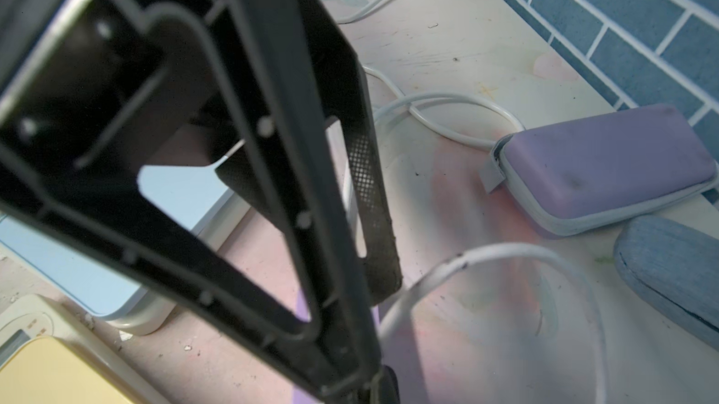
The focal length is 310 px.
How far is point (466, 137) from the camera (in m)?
0.293
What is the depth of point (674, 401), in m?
0.184
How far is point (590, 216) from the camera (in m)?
0.214
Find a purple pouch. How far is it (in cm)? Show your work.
Pixel: (592, 171)
Edge pixels: (584, 118), (615, 221)
Apparent size = sqrt((615 - 584)**2 + (221 - 118)**2) = 108 px
Physical size ~ 7.9 cm
Distance = focal length * physical size / apparent size = 310 * 7.9 / 108 = 22.7 cm
